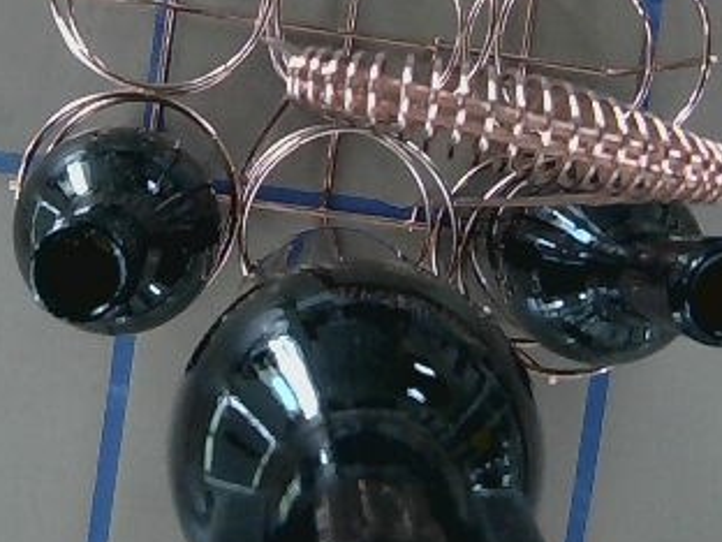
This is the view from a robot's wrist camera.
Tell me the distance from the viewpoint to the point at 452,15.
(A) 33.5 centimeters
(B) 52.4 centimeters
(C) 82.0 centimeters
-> (B)
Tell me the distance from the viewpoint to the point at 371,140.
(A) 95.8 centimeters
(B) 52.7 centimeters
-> (B)
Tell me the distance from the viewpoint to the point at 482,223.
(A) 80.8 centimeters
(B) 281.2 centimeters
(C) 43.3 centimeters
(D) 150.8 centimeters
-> (C)
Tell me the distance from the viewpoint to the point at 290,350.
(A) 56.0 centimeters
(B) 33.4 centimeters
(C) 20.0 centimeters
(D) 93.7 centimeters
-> (C)
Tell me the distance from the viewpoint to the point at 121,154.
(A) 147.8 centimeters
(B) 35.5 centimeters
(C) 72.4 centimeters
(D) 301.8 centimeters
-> (B)
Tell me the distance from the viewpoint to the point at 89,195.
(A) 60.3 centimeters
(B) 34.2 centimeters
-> (B)
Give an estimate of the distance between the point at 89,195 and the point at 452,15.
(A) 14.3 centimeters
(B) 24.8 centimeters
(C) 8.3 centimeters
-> (B)
